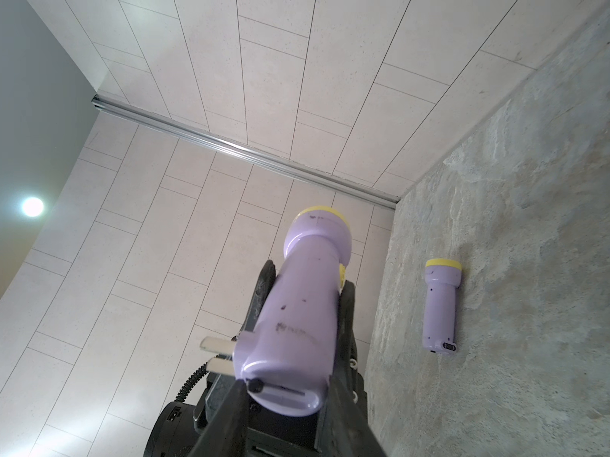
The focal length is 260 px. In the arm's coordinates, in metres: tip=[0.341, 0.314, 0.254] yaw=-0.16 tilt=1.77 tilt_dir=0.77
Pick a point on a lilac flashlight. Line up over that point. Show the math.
Lilac flashlight: pixel (443, 272)
Going straight down, the gripper lands: right of the image
Gap right in the image: about 0.137 m (measured in the arm's xy plane; from this camera angle, the point appears left of the landing spot)
Gap up in the image: about 0.265 m
Image right, in the arm's axes = (cos(yaw), sin(yaw)) = (cos(-0.16), sin(-0.16)) = (0.987, -0.159)
Image up, in the arm's axes = (-sin(yaw), cos(yaw)) = (0.159, 0.987)
Move = gap right * image right + gap up * image up = 0.137 * (0.987, -0.159) + 0.265 * (0.159, 0.987) = (0.177, 0.240) m
Target = tip + move = (0.341, 0.314) + (0.177, 0.240) = (0.518, 0.554) m
Distance to move = sqrt(0.177^2 + 0.240^2) = 0.298 m
Lined up already (within 0.02 m)? 0.298 >= 0.02, so no
